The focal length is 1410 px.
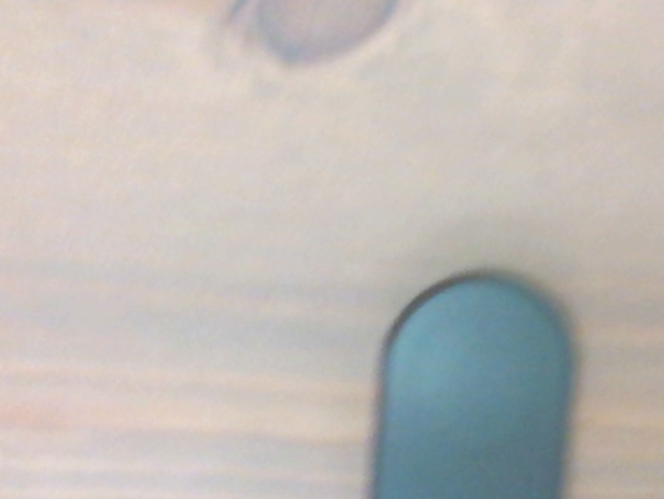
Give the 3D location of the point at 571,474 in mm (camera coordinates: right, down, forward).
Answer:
(48, 45, 276)

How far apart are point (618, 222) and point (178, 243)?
0.09 meters

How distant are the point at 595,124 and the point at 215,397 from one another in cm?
9.3

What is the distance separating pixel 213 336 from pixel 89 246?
3.0 centimetres

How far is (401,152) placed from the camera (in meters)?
0.28

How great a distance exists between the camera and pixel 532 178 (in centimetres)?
28.0

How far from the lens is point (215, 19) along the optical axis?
28.4 centimetres

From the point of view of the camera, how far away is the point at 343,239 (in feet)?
0.92

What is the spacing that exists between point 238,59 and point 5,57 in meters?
0.04

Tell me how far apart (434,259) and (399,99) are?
33 millimetres

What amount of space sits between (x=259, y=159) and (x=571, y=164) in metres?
0.06

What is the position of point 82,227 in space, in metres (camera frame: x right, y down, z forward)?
(-0.049, -0.004, 0.283)

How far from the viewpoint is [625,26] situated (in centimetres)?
28.0

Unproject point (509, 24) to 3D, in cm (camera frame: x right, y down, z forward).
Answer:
(3.5, -4.5, 28.1)

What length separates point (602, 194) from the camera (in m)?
0.28

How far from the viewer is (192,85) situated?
28.4 centimetres

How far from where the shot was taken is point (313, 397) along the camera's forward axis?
280 mm

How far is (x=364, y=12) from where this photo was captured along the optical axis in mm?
282
